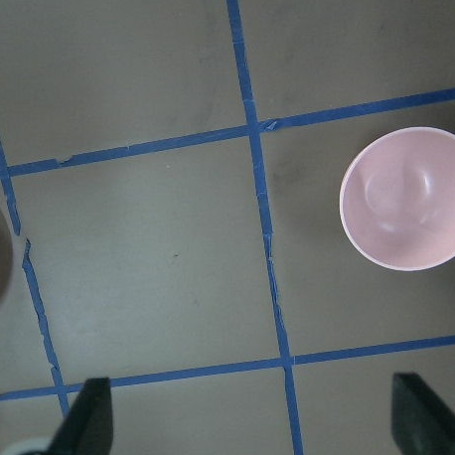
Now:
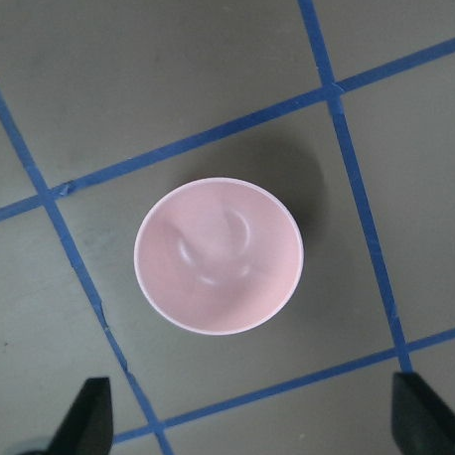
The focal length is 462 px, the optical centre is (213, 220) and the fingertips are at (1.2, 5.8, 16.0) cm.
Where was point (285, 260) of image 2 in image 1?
out of view
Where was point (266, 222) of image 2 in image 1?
[452, 180]
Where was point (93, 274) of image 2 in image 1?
[273, 206]
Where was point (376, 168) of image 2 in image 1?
out of view
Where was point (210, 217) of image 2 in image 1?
[394, 171]
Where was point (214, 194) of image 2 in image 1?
[412, 147]
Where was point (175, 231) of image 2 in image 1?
[364, 178]
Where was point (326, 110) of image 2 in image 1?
out of view
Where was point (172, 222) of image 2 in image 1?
[366, 168]
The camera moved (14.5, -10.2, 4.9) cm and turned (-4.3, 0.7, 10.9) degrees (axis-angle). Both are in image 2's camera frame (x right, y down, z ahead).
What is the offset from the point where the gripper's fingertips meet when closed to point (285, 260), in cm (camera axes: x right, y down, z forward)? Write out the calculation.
In image 1: out of view, so can't triangulate
Depth ≈ 34.5 cm
Right of the camera = (x - centre x) · depth / focal length = (285 - 213) · 34.5 / 462 = 5.4 cm
Down from the camera = (y - centre y) · depth / focal length = (260 - 220) · 34.5 / 462 = 3.0 cm
Offset = (right, down, depth) - fingertips = (5.4, 3.0, 34.5) - (1.2, 5.8, 16.0) = (4.2, -2.8, 18.5) cm
Would the fingertips close on that exact spot? no
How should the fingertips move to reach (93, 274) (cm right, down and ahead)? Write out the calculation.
In image 1: (273, 206)
Lens distortion: small
With the camera's turn undone = (273, 206) rotated by (4.3, -0.7, -10.9) degrees = (261, 161)
Disparity in x = 261 - 93 = 168 px
Pixels from centre = 261 - 213 = 48 px
Depth = (focal length · move right - pixels from centre · move ahead) / disparity = (462 · 14.5 - 48 · 4.9) / 168 = (6699 - 235.2) / 168 = 6463.8 / 168 = 38.5 cm
Right of the camera = (x - centre x) · depth / focal length = (93 - 213) · 38.5 / 462 = -10.0 cm
Down from the camera = (y - centre y) · depth / focal length = (274 - 220) · 38.5 / 462 = 4.5 cm
Offset = (right, down, depth) - fingertips = (-10.0, 4.5, 38.5) - (1.2, 5.8, 16.0) = (-11.2, -1.3, 22.5) cm
Would the fingertips close on that exact spot? no
